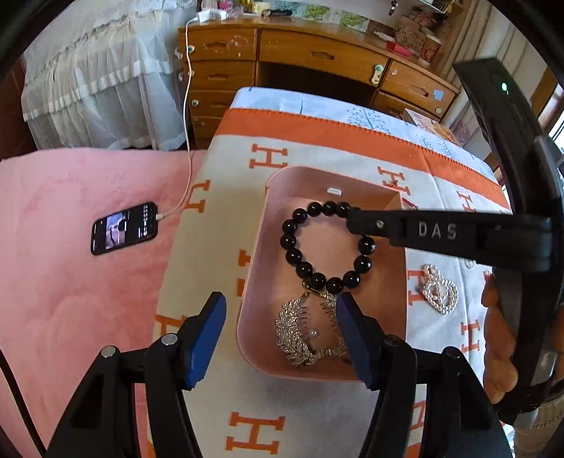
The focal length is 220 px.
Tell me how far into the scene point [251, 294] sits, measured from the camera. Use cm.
18.1
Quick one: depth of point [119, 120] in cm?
85.6
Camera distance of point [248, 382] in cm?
15.0
